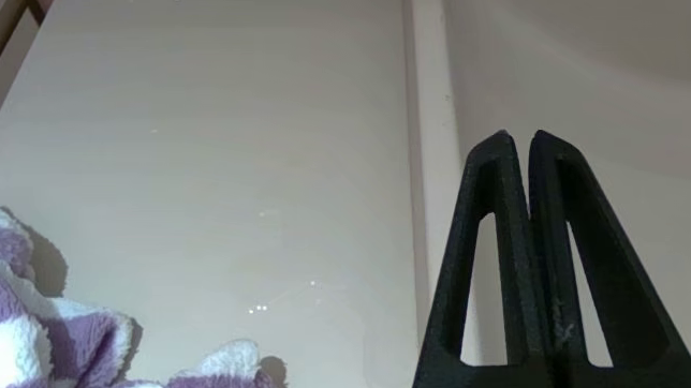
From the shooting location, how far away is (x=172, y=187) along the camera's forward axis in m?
0.34

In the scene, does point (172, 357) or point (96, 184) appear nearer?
point (172, 357)

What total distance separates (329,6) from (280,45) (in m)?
0.04

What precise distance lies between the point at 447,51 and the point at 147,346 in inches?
6.93

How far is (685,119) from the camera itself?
42.3 centimetres

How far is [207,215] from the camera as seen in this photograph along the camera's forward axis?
33.0 cm

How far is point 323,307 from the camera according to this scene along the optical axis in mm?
294

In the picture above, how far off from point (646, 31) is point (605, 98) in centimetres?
5.0

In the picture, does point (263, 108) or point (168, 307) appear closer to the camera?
point (168, 307)

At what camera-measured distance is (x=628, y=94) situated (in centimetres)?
43.4

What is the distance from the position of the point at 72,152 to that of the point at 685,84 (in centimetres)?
36.7

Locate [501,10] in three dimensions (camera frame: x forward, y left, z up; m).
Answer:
(0.413, -0.095, 0.112)

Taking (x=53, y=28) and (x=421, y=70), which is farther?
(x=53, y=28)

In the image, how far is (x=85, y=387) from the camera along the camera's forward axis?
0.27 metres

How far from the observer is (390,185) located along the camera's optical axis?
13.19 inches

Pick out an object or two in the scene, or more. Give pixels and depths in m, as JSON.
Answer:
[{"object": "counter", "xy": [222, 114], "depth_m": 0.375}]

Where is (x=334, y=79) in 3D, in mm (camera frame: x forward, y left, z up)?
(388, 5, 63)

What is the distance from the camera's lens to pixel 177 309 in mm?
299
